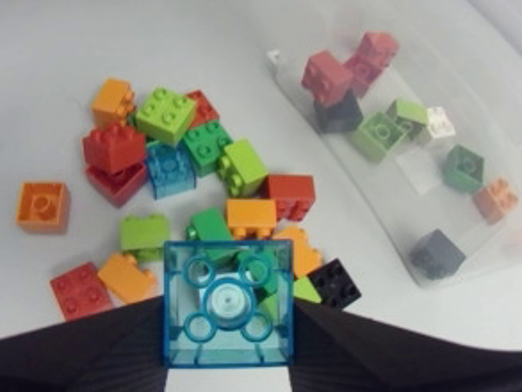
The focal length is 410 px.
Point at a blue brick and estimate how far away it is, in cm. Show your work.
Pixel: (170, 159)
Endpoints: (164, 145), (176, 193)
Size in the image = sqrt((176 - 164)^2 + (193 - 145)^2) = 49 px
Physical size: about 3.6 cm
Distance from the camera = focal length * physical size / size in the image = 410 * 3.6 / 49 = 30.1 cm
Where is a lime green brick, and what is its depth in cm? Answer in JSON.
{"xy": [166, 114], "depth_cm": 26.7}
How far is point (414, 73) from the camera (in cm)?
19.3
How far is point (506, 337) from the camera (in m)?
0.267
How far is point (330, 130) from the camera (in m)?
0.306
